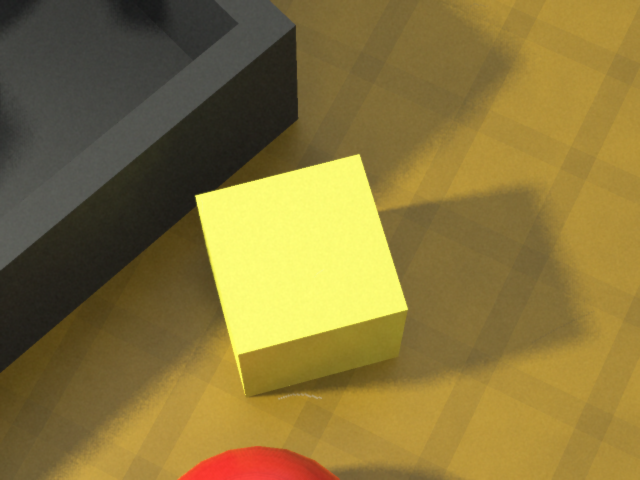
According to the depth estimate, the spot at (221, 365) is 20.4 inches from the camera.
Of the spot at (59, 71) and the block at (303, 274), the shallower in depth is the block at (303, 274).
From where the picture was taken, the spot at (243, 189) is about 18.9 inches away.
